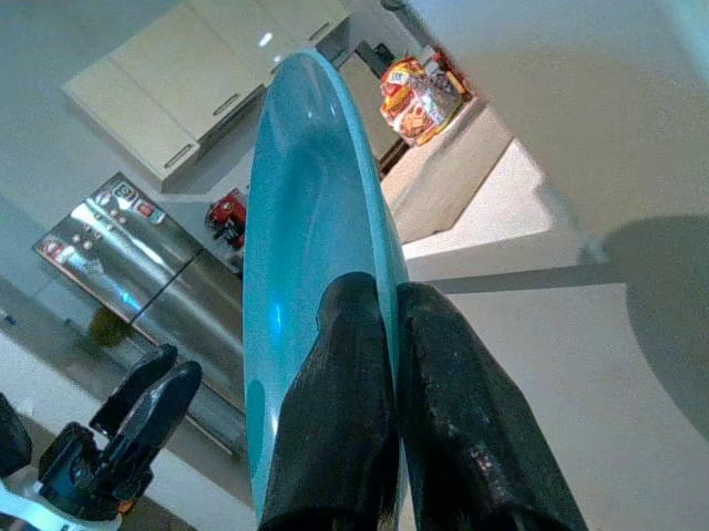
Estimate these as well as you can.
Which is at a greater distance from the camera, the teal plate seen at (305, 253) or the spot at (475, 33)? the teal plate seen at (305, 253)
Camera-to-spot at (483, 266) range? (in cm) about 33.1 cm
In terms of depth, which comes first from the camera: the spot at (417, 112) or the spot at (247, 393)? the spot at (247, 393)
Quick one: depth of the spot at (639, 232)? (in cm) about 21.4 cm
